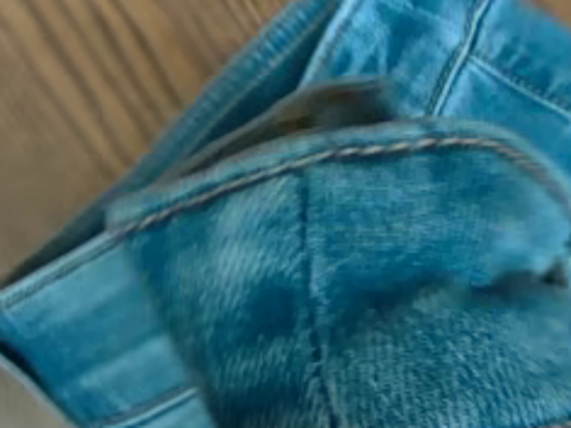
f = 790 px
Question: what is distance of the spot at x=426, y=356 to the camera
Answer: 8.9 centimeters.

Question: What's the depth of the spot at x=334, y=30 in this frame?
Answer: 23.6 centimeters.

Question: How far into the scene is the spot at x=120, y=149, counting from the camera?
Answer: 23.9 centimeters.

Question: Is the spot at x=261, y=346 nearer to the camera than the spot at x=105, y=331, or the other way round?
Answer: The spot at x=261, y=346.

Question: Estimate the real-world distance between the spot at x=334, y=30 and the spot at x=207, y=40.
Answer: 3.7 centimeters.

Question: How far does the spot at x=207, y=40 lie from the point of view of this shot?
Answer: 24.2 centimeters.

Question: Between the spot at x=465, y=66 and the spot at x=261, y=346, what's the distance?
Answer: 16.5 centimeters.

Question: Estimate the distance from the camera to the spot at x=465, y=66.
Answer: 24.0 centimeters.

